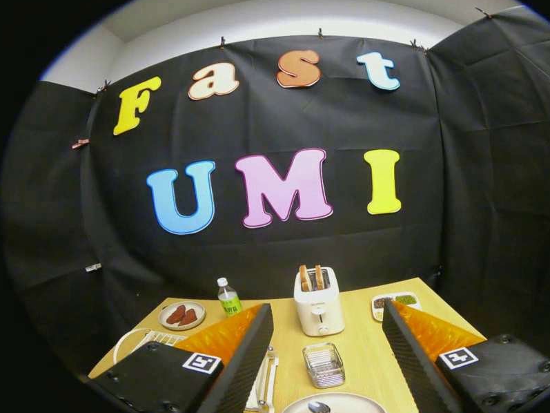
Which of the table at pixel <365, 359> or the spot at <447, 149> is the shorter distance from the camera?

That would be the table at pixel <365, 359>.

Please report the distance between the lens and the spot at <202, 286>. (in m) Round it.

I'd estimate 0.89 m.

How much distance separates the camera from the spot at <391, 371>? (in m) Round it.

0.31 m, roughly.

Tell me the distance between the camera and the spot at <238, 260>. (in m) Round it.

I'd estimate 0.87 m.

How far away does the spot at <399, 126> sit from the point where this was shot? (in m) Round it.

0.81 m.

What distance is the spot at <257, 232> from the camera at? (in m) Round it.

Approximately 0.86 m.

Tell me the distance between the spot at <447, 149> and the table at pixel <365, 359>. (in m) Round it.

Close to 1.03 m.

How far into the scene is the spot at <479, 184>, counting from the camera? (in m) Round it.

It's about 0.65 m away.

